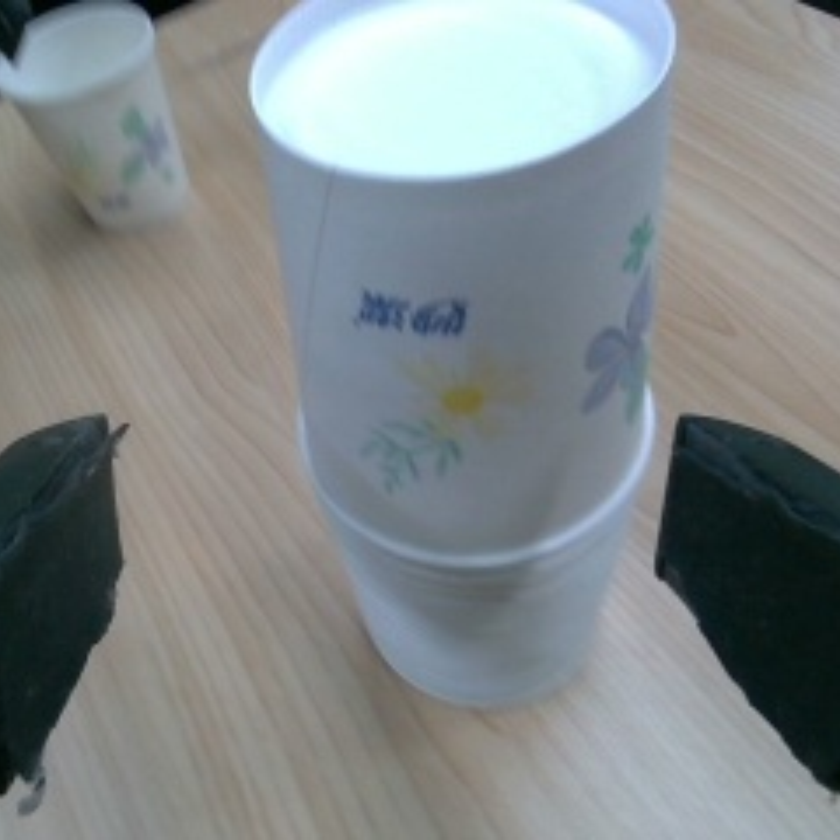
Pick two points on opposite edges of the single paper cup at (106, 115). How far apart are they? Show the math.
Actual size: about 5.9 cm
Edges: (32, 132), (165, 102)
Size in the image = sqrt((165 - 32)^2 + (132 - 102)^2) = 136 px
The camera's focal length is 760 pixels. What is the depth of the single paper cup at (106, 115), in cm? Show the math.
Depth = focal length * actual size / size in the image = 760 * 5.9 / 136 = 33.0 cm
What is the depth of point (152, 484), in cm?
28.7
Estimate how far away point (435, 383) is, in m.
0.11
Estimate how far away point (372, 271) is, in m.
0.10
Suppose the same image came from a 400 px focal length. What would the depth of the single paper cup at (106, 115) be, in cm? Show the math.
Depth = focal length * actual size / size in the image = 400 * 5.9 / 136 = 17.4 cm
